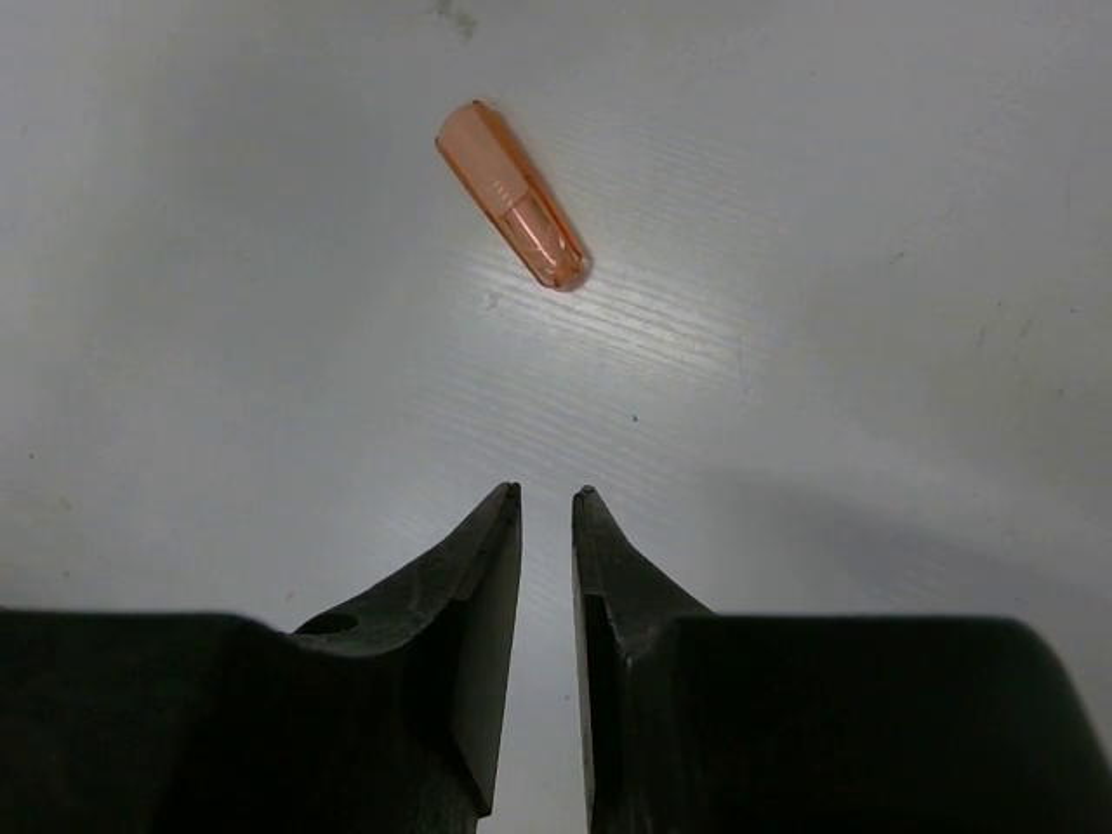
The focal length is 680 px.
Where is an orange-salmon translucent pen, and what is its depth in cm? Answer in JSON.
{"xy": [476, 146], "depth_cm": 27.1}
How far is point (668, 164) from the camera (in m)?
0.26
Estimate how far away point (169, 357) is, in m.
0.35
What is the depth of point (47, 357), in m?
0.38
